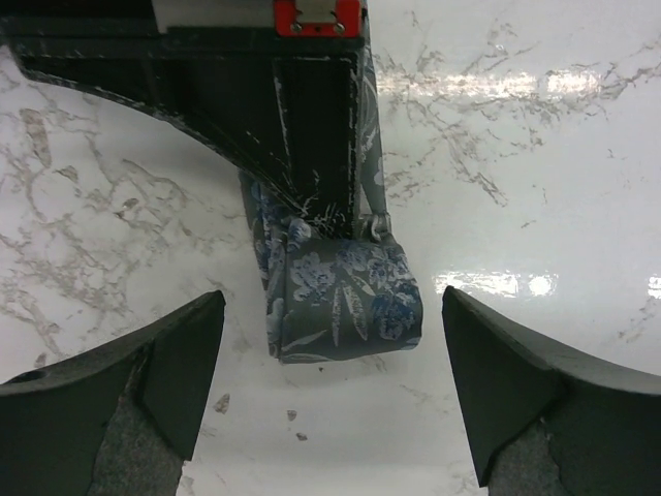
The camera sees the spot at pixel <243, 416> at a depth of 0.195 m.
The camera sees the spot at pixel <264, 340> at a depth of 0.189 m.
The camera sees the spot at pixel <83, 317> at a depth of 0.191 m.
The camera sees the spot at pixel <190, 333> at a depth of 0.115 m.
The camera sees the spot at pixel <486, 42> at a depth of 0.169 m.
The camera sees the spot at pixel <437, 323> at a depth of 0.186 m.
